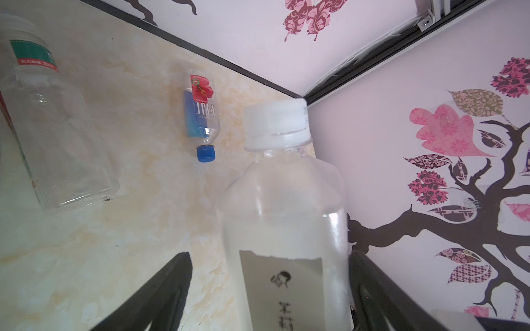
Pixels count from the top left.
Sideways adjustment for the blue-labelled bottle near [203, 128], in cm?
Left by 10.9 centimeters.
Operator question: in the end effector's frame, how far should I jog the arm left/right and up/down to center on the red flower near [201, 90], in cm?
Left by 11.5 centimeters / up by 4.0 centimeters.
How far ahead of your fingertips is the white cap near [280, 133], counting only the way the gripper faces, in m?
0.023 meters.
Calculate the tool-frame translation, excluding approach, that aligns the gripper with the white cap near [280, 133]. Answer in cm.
Right by 0.7 centimeters / up by 5.7 centimeters.
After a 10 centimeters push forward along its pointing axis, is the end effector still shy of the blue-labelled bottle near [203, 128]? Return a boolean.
True
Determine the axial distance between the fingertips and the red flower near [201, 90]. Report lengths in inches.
11.4 inches.
